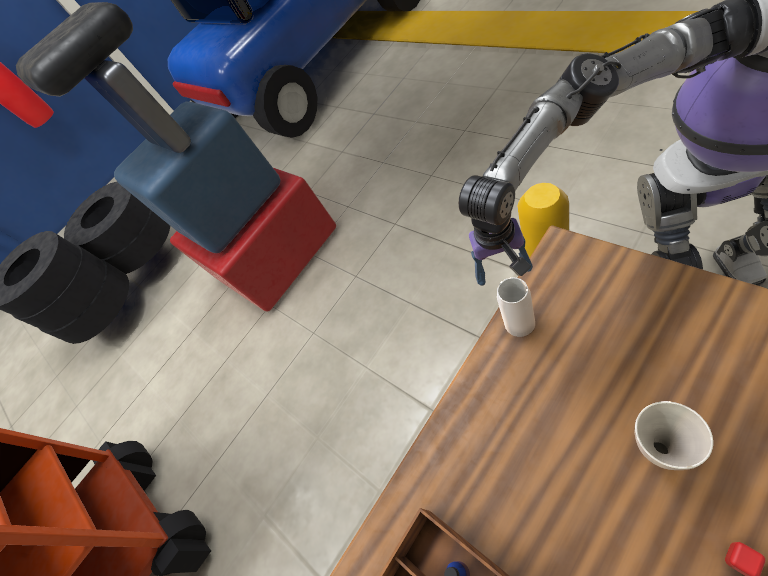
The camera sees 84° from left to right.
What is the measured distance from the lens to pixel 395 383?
201.0cm

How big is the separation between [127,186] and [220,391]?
3.776ft

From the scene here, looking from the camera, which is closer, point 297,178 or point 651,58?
point 651,58

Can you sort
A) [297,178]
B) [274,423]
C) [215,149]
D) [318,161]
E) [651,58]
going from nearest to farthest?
[651,58], [215,149], [274,423], [297,178], [318,161]

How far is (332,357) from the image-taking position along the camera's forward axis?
220.8 cm

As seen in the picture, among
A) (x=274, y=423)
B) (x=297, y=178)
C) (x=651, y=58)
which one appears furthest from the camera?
(x=297, y=178)

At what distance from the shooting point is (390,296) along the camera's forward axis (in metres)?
2.27

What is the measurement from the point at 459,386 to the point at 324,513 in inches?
46.12

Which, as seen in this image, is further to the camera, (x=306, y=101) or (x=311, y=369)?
(x=306, y=101)

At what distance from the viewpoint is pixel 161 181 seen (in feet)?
6.12

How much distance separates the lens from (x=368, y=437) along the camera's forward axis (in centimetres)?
192.3

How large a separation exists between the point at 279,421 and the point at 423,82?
255.0 cm

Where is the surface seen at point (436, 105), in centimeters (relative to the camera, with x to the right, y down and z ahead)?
(36.5, -127.0, 295.4)

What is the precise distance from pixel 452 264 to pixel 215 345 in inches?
58.35

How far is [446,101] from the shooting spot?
2938mm

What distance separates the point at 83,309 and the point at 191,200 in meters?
1.20

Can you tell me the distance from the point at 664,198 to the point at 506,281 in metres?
0.81

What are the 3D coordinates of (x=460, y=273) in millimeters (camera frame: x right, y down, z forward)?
(395, -75, 2191)

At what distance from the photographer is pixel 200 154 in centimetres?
193.7

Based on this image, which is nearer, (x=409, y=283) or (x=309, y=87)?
(x=409, y=283)

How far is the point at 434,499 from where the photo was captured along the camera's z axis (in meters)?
0.91

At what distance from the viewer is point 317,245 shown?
259.8cm

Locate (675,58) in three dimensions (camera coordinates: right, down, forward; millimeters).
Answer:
(562, -443, 819)
